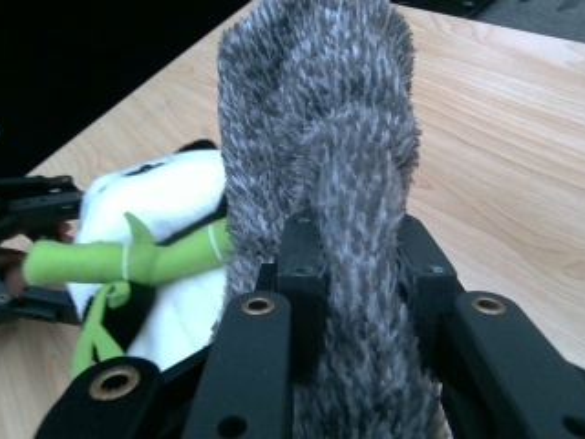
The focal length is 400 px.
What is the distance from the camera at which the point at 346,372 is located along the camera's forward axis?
7.0 centimetres

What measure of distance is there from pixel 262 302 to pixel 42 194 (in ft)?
0.919

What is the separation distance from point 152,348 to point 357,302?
11.6cm

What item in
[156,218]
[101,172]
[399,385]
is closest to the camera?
[399,385]

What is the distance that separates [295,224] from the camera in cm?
9.2

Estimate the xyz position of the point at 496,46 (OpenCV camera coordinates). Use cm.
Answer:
(18.2, -15.4, 34.2)

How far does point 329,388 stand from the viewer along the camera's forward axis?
71mm

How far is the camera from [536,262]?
0.748 ft

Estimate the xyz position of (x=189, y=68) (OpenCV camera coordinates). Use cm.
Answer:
(-12.8, -18.8, 50.3)

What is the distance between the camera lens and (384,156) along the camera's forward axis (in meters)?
0.086

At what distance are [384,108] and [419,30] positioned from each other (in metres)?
0.359

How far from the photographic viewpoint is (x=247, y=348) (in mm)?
60

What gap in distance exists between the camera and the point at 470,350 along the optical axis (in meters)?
0.060

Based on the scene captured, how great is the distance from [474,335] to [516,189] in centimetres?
23.7

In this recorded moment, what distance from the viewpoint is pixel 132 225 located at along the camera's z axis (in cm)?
19.3

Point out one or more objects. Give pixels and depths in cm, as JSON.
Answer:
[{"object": "green felt stalk", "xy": [112, 262], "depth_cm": 16.7}, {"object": "grey cloth", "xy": [333, 138], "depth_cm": 8.9}]

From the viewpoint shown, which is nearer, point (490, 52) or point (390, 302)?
point (390, 302)

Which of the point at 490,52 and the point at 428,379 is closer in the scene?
the point at 428,379
